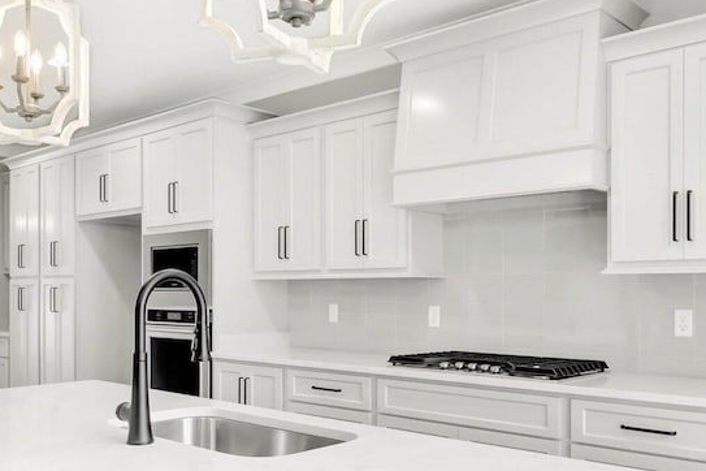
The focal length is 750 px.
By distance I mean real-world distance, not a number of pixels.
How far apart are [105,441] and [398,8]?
2494 millimetres

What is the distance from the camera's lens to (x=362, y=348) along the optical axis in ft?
14.2

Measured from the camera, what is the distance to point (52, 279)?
5.94 m

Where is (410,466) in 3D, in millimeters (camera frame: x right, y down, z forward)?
(123, 496, 1601)

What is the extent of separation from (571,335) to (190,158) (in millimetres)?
2573

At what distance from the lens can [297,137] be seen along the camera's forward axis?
4.38 metres

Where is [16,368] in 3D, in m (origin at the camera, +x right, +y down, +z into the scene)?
(-2.83, 1.12, 6.22)

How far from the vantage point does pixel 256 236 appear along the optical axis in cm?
462

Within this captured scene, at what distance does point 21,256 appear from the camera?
6.32 metres

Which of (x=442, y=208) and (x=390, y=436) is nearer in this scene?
(x=390, y=436)

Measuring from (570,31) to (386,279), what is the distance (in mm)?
1733

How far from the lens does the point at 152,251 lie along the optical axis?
5.00 meters

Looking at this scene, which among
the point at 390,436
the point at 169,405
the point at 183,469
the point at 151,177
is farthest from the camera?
the point at 151,177

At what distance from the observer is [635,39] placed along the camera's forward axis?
2927mm

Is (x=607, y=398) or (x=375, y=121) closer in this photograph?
(x=607, y=398)

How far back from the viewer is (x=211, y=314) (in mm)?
4491

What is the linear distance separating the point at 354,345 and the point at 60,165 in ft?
10.0

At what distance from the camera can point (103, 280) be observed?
5.90m

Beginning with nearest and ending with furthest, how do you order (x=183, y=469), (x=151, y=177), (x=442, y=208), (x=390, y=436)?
(x=183, y=469) → (x=390, y=436) → (x=442, y=208) → (x=151, y=177)

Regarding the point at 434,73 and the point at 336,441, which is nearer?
the point at 336,441

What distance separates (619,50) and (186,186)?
2.77 metres

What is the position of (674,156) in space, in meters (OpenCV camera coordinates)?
(1.20, -0.29, 2.82)

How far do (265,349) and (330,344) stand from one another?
417 mm
